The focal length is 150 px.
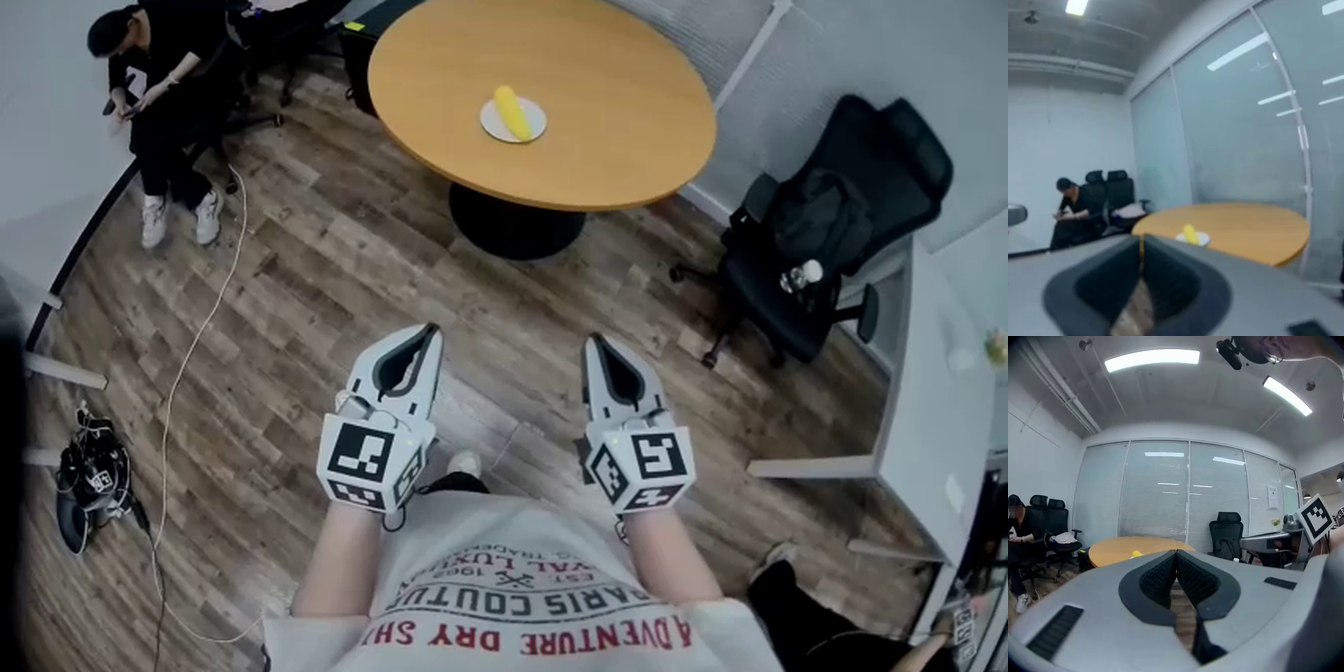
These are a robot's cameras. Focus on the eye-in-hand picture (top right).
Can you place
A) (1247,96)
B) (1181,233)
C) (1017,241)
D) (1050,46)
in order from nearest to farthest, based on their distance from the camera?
(1181,233) < (1247,96) < (1017,241) < (1050,46)

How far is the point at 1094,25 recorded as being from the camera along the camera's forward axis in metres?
1.66

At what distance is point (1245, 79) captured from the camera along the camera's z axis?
3.918 feet

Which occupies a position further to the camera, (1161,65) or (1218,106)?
(1161,65)

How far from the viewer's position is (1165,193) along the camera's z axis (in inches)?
81.93

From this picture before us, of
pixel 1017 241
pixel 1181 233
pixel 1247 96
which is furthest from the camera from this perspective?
pixel 1017 241

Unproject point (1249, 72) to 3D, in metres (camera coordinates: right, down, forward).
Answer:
(0.650, -0.787, 1.162)

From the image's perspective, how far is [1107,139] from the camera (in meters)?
2.43

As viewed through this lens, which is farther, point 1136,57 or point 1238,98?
point 1136,57

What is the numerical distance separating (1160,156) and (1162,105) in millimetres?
696

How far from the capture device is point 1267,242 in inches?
23.84

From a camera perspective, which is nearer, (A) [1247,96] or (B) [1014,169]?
(A) [1247,96]

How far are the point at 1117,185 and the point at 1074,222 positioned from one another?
0.99 meters

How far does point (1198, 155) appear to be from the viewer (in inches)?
64.99

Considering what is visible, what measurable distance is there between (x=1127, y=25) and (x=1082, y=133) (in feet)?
6.52

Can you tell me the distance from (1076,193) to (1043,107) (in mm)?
1549

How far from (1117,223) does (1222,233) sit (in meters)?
1.58

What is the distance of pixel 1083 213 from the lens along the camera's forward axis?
4.702ft

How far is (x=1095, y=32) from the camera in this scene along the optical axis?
1.78m

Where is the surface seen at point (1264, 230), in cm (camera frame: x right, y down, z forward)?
(44.5, 30.7, 71.9)

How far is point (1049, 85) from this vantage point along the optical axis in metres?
1.80

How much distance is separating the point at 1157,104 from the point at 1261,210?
1764mm

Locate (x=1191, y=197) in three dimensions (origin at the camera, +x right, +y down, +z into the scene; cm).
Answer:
(18.2, 32.7, 175.2)
